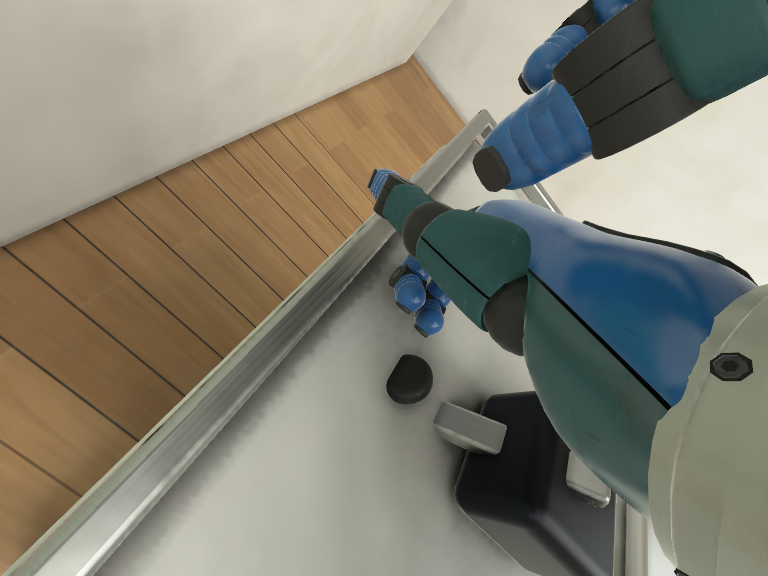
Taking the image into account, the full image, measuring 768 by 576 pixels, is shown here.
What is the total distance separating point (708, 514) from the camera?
40 mm

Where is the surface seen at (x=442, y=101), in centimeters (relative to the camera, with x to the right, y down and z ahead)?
(38.9, -124.0, 220.3)

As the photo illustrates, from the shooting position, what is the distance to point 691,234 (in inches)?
81.08

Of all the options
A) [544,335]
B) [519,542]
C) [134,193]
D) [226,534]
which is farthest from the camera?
[134,193]

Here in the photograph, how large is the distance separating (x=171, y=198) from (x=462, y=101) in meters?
1.936

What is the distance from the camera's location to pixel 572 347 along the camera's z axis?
6.1 cm

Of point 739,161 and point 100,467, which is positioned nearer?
point 100,467

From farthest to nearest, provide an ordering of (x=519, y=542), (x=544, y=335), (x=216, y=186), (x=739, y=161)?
(x=739, y=161)
(x=216, y=186)
(x=519, y=542)
(x=544, y=335)

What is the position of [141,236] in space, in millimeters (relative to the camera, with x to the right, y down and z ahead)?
(-679, -144, 928)

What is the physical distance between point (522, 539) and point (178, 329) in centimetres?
98.4

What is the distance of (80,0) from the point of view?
0.482 m

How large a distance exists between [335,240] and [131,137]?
68.9 cm

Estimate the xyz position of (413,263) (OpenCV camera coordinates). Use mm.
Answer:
(15, -12, 166)

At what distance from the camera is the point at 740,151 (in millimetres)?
1725

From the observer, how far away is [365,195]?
1497 millimetres

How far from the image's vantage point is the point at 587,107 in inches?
2.04

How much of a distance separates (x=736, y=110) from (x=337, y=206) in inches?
79.91

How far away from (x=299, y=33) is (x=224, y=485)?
3.891ft

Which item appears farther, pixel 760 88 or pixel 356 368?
pixel 760 88

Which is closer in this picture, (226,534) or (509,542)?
(226,534)

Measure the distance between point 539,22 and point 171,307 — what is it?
2.231 m

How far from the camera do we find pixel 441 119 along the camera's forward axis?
2.119m

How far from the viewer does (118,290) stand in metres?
0.858
